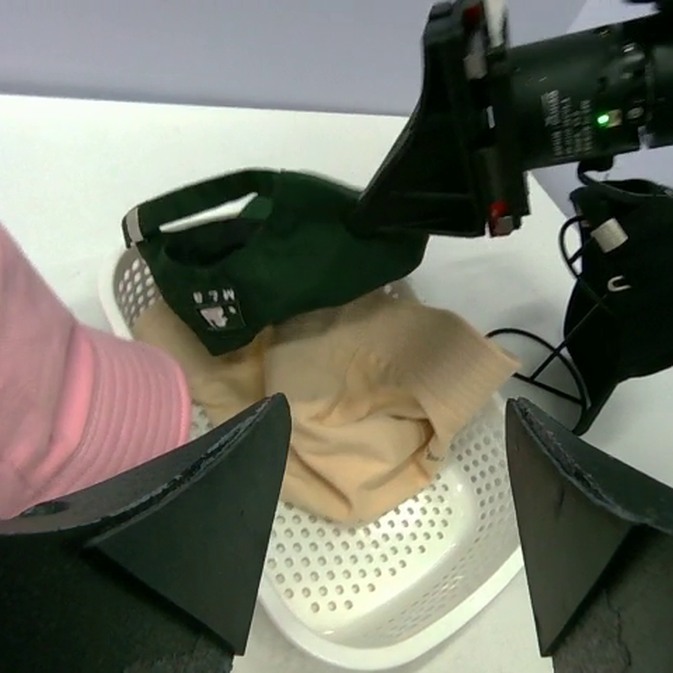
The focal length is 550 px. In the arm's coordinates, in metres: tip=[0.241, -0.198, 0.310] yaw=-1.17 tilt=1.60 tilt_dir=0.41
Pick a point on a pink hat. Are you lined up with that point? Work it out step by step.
Pink hat: at (56, 407)
Spot straight below the gripper: (223, 636)
Error right in the picture ≈ -0.106 m
Error up in the picture ≈ 0.042 m
Picture right, in the arm's axes = (cos(yaw), sin(yaw)) = (cos(-1.17), sin(-1.17)) = (0.390, -0.921)
Picture up, in the arm's axes = (-sin(yaw), cos(yaw)) = (0.921, 0.390)
Move = error right × picture right + error up × picture up = -0.106 × (0.390, -0.921) + 0.042 × (0.921, 0.390) = (-0.003, 0.114) m
New position = tip + move = (0.241, -0.198) + (-0.003, 0.114) = (0.238, -0.084) m
Distance to move = √((-0.003)² + 0.114²) = 0.114 m
Lined up (within 0.02 m)? 0.114 ≥ 0.02, so no
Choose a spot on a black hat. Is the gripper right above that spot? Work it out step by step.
Black hat: at (652, 288)
Spot straight below the gripper: (223, 636)
Error right in the picture ≈ 0.238 m
Error up in the picture ≈ 0.227 m
Picture right, in the arm's axes = (cos(yaw), sin(yaw)) = (cos(-1.17), sin(-1.17)) = (0.390, -0.921)
Picture up, in the arm's axes = (-sin(yaw), cos(yaw)) = (0.921, 0.390)
Move = error right × picture right + error up × picture up = 0.238 × (0.390, -0.921) + 0.227 × (0.921, 0.390) = (0.302, -0.131) m
New position = tip + move = (0.241, -0.198) + (0.302, -0.131) = (0.543, -0.329) m
Distance to move = √(0.302² + (-0.131)²) = 0.329 m
Lined up (within 0.02 m)? 0.329 ≥ 0.02, so no
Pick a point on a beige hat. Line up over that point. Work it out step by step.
Beige hat: at (366, 407)
Spot straight below the gripper: (223, 636)
Error right in the picture ≈ 0.059 m
Error up in the picture ≈ 0.150 m
Picture right, in the arm's axes = (cos(yaw), sin(yaw)) = (cos(-1.17), sin(-1.17)) = (0.390, -0.921)
Picture up, in the arm's axes = (-sin(yaw), cos(yaw)) = (0.921, 0.390)
Move = error right × picture right + error up × picture up = 0.059 × (0.390, -0.921) + 0.150 × (0.921, 0.390) = (0.161, 0.004) m
New position = tip + move = (0.241, -0.198) + (0.161, 0.004) = (0.402, -0.194) m
Distance to move = √(0.161² + 0.004²) = 0.161 m
Lined up before the move (within 0.02 m)? 0.161 ≥ 0.02, so no
